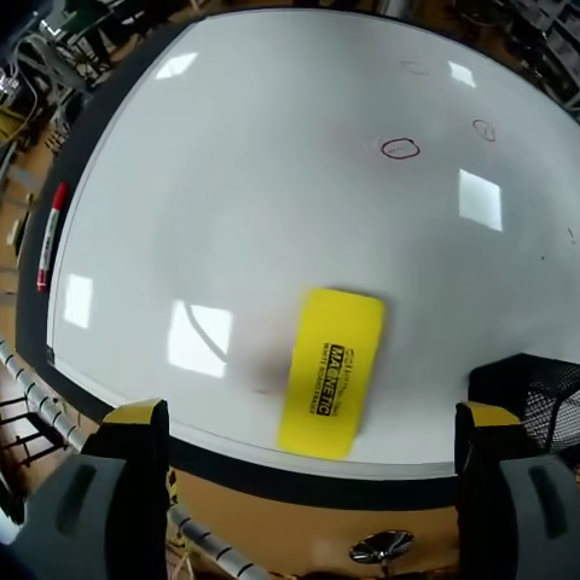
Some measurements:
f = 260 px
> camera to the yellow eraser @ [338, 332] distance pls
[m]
The depth is 0.149m.
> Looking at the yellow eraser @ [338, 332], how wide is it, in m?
My estimate is 0.048m.
